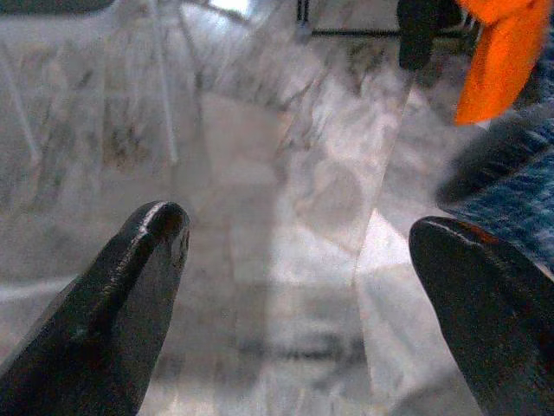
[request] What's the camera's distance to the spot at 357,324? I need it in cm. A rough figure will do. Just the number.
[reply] 75
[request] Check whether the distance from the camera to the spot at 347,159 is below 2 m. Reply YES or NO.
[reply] YES
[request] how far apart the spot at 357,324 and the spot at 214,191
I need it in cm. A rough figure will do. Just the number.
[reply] 48
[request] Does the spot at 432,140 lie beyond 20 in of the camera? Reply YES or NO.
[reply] YES
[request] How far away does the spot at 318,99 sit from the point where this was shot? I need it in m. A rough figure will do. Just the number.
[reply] 1.11
